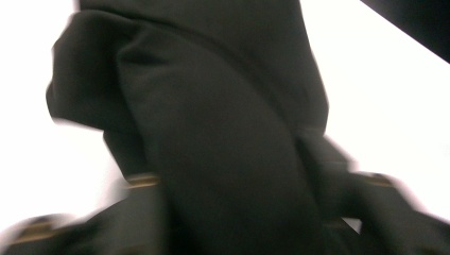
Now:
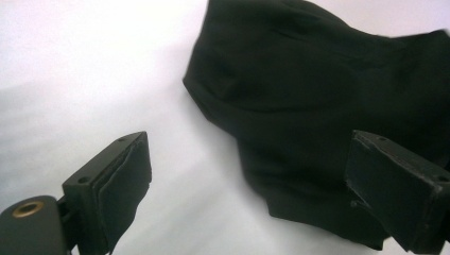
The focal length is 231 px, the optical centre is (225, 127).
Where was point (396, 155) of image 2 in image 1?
on the gripper
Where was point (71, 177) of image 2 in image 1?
on the gripper
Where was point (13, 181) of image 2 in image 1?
out of view
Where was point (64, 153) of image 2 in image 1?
out of view
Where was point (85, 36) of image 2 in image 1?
out of view
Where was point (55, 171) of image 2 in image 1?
out of view
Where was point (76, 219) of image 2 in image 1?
on the gripper
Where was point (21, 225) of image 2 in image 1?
on the gripper
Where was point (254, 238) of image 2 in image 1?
out of view
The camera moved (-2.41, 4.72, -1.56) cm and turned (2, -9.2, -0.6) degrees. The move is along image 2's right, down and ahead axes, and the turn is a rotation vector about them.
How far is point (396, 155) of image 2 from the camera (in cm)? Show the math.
In image 1: it moves with the camera, so can't triangulate
Estimated depth ≈ 7.1 cm
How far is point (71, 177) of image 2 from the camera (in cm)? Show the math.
In image 1: it moves with the camera, so can't triangulate
Estimated depth ≈ 6.3 cm
